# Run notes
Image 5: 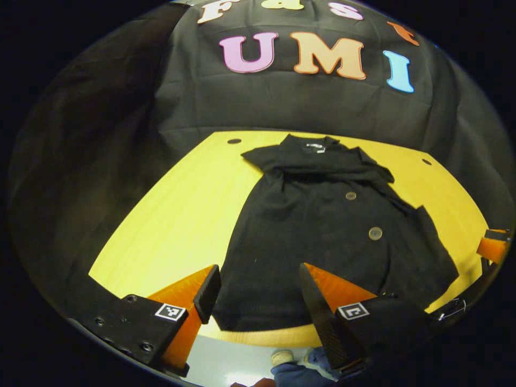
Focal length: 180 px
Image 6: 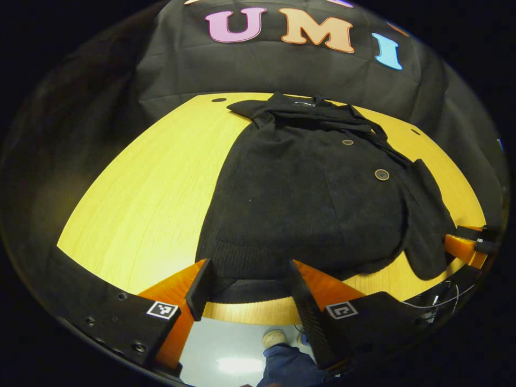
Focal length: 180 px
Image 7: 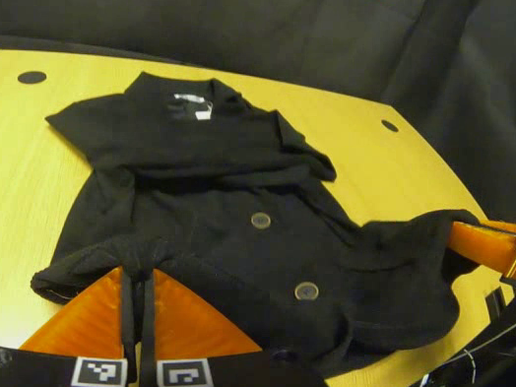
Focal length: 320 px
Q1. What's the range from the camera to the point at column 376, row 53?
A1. 76.8 cm

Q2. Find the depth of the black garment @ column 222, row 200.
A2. 31.7 cm

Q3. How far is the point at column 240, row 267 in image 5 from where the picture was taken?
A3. 18.8 cm

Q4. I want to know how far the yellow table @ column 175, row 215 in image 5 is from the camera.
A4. 27.7 cm

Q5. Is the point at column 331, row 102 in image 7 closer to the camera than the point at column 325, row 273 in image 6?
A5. no

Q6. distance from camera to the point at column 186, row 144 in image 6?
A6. 26.4 cm

